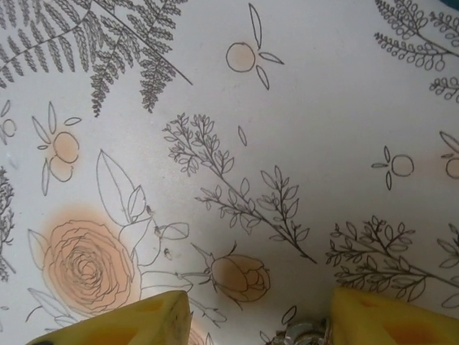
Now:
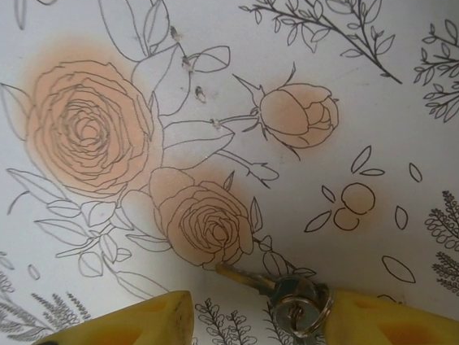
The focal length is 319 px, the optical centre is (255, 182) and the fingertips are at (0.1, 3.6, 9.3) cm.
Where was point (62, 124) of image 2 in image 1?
[69, 262]
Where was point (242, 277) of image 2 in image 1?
out of view
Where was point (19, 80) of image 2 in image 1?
[41, 229]
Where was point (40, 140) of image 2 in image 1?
[52, 271]
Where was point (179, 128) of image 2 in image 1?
[152, 275]
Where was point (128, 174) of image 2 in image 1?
[115, 304]
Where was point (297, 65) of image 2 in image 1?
[237, 242]
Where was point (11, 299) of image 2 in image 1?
out of view
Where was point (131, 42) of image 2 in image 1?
[119, 212]
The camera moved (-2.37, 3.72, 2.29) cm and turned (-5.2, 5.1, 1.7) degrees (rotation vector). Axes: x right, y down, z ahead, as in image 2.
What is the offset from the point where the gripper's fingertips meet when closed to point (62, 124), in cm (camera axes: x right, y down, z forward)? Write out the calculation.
In image 1: (69, 262)
Lens distortion: small
With the camera's turn undone = (69, 262) rotated by (5.2, -5.1, -1.7) degrees = (35, 242)
Shift in y = 242 - 124 = 118 px
Pixels from centre = 242 - 182 = 60 px
Depth = (focal length * move down - pixels from centre * move ahead) / shift = (319 * 3.72 - 60 * 2.29) / 118 = (1186.68 - 137.4) / 118 = 1049.28 / 118 = 8.9 cm
Right of the camera = (x - centre x) * depth / focal length = (62 - 255) * 8.9 / 319 = -5.4 cm
Down from the camera = (y - centre y) * depth / focal length = (124 - 182) * 8.9 / 319 = -1.6 cm
From the fingertips = (right, down, depth) - fingertips = (-5.4, -1.6, 8.9) - (0.1, 3.6, 9.3) = (-5.5, -5.2, -0.4) cm
Would closing now pinch that exact spot? no
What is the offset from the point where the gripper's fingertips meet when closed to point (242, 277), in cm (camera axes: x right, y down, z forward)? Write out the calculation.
In image 1: out of view, so can't triangulate
Depth ~ 9.2 cm
Right of the camera = (x - centre x) * depth / focal length = (242 - 255) * 9.2 / 319 = -0.4 cm
Down from the camera = (y - centre y) * depth / focal length = (277 - 182) * 9.2 / 319 = 2.7 cm
From the fingertips = (right, down, depth) - fingertips = (-0.4, 2.7, 9.2) - (0.1, 3.6, 9.3) = (-0.5, -0.9, -0.1) cm
Would closing now pinch that exact spot? yes
